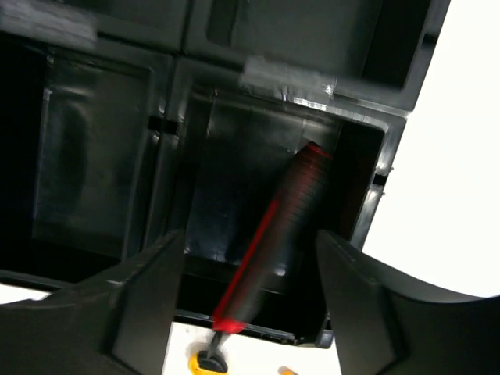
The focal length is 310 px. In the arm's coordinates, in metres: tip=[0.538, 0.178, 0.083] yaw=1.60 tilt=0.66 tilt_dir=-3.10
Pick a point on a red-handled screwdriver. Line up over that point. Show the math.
Red-handled screwdriver: pixel (281, 226)
Spot straight below the gripper: (251, 198)
Offset right in the picture ≈ 0.020 m
Offset up in the picture ≈ -0.008 m
Picture right, in the arm's axes = (cos(yaw), sin(yaw)) = (cos(1.60), sin(1.60)) = (-0.029, 1.000)
Picture up, in the arm's axes = (-sin(yaw), cos(yaw)) = (-1.000, -0.029)
Move = offset right * picture right + offset up * picture up = 0.020 * (-0.029, 1.000) + (-0.008) * (-1.000, -0.029) = (0.007, 0.020) m
Goal = tip + move = (0.538, 0.178) + (0.007, 0.020) = (0.545, 0.198) m
Length of the move = sqrt(0.007^2 + 0.020^2) = 0.021 m
Lined up already (within 0.02 m)? 0.021 >= 0.02, so no
